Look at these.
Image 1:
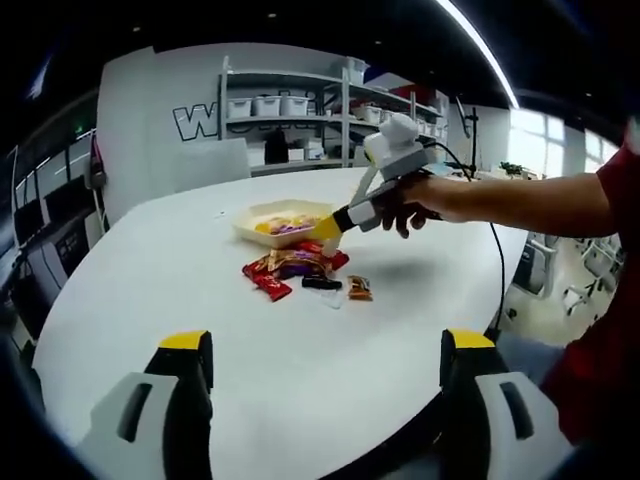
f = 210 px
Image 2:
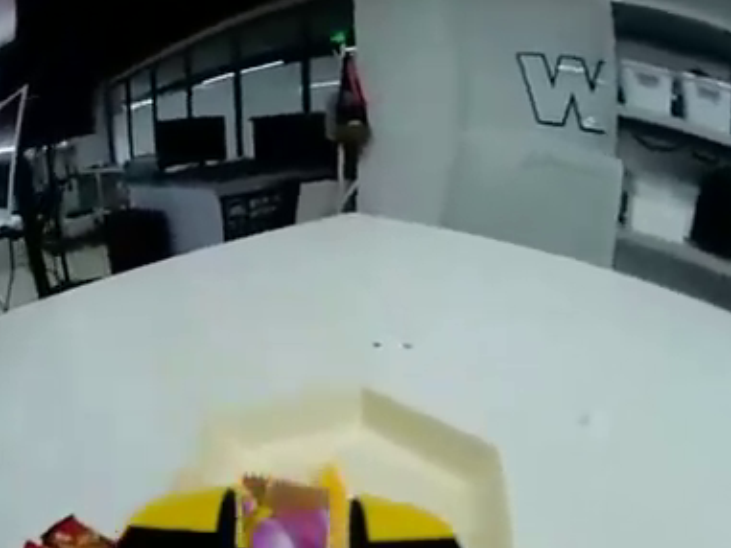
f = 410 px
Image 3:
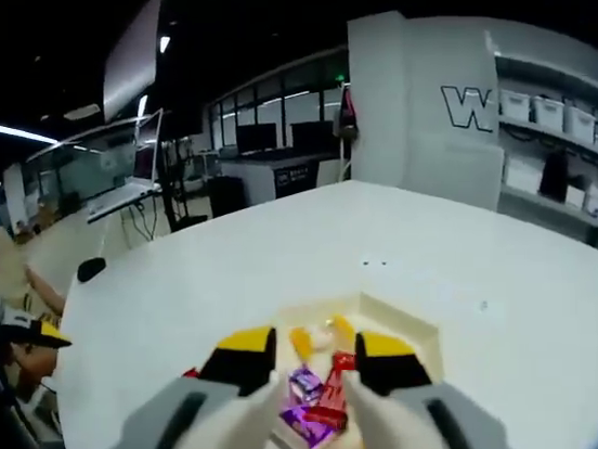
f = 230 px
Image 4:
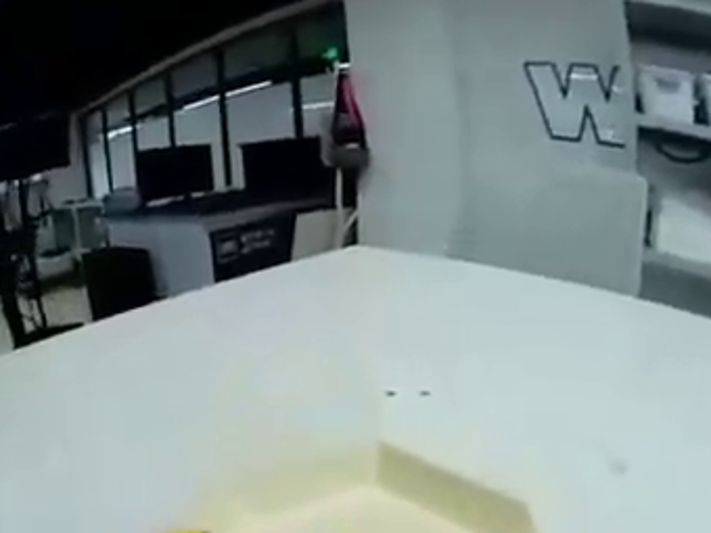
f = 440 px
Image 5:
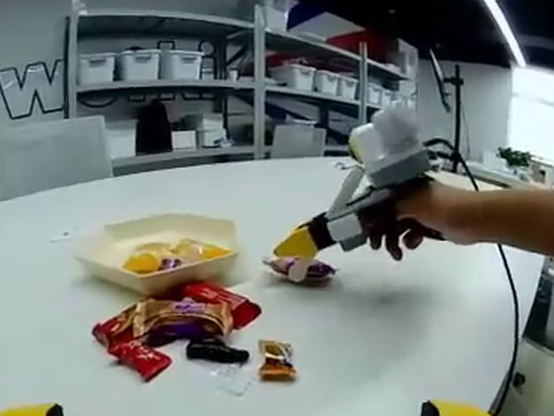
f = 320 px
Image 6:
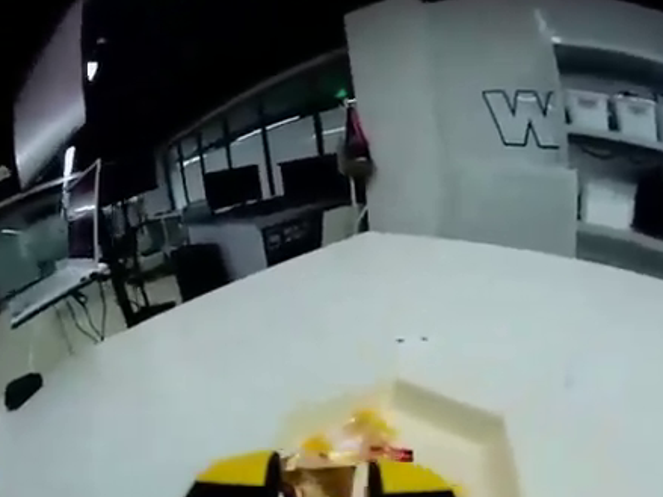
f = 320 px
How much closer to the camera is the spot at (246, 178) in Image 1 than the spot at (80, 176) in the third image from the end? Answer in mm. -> 3282 mm
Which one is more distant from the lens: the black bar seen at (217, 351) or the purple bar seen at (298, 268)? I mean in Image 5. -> the purple bar
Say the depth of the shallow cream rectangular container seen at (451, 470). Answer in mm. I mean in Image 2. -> approximately 247 mm
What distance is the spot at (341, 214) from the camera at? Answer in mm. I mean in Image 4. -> approximately 2676 mm
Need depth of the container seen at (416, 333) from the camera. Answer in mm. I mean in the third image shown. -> approximately 216 mm
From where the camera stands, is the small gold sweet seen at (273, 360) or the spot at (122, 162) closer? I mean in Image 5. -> the small gold sweet seen at (273, 360)
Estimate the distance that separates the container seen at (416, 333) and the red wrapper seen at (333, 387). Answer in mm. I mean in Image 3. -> approximately 118 mm
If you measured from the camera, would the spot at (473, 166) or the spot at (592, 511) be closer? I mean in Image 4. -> the spot at (592, 511)
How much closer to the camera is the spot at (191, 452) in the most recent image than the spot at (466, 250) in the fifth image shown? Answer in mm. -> 272 mm
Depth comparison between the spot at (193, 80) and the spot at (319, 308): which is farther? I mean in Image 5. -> the spot at (193, 80)
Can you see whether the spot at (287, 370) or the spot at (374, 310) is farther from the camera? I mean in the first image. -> the spot at (374, 310)
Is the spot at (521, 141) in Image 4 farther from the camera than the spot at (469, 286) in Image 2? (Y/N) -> Y
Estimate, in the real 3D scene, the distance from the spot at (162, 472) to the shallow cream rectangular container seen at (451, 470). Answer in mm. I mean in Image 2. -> approximately 204 mm
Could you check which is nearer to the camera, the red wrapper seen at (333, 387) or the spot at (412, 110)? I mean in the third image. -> the red wrapper seen at (333, 387)
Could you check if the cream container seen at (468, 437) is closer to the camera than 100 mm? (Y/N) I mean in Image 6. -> N
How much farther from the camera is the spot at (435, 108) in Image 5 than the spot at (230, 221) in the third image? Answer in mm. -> 3808 mm
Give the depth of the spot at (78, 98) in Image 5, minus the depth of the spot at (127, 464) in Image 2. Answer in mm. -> 1881 mm
